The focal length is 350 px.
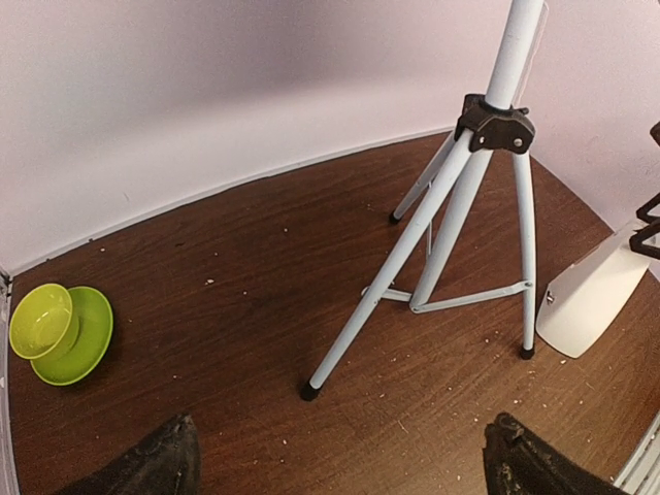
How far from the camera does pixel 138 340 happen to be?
0.39 m

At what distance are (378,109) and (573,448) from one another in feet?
2.18

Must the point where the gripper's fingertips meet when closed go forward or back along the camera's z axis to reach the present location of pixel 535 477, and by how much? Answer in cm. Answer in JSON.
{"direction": "back", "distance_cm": 3.1}

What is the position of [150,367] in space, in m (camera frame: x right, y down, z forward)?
(-0.234, 0.136, 0.373)

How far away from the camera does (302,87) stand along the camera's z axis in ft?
1.77

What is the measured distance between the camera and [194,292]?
44.6 cm

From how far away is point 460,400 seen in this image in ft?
1.22

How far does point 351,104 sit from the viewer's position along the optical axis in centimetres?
61.0

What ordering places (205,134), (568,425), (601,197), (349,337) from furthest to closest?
(601,197) → (205,134) → (568,425) → (349,337)

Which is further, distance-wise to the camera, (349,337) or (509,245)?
(509,245)

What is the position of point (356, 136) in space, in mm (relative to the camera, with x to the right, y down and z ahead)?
(35, -245, 672)

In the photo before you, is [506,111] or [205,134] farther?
[205,134]

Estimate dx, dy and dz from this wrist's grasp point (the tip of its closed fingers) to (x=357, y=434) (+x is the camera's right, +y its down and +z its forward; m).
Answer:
(0.019, 0.139, 0.253)

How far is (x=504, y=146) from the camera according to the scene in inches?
8.69

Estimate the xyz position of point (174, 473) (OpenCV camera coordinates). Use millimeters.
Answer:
(-46, 60, 77)

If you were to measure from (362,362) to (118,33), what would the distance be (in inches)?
21.13

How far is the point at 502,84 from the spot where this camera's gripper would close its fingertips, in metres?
0.22

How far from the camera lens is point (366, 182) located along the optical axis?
0.61 m

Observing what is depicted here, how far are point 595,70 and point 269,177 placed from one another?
0.72m

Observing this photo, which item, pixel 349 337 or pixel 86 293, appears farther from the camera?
pixel 86 293

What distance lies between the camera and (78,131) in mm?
390

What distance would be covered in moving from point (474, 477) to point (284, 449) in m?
0.21

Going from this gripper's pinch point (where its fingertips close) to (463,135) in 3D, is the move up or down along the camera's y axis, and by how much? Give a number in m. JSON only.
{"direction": "up", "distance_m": 0.135}

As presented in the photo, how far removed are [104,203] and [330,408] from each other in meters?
0.48

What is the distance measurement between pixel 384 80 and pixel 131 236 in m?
0.53

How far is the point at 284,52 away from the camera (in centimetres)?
47.7

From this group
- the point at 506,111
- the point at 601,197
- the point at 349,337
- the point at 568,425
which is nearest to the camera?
the point at 506,111
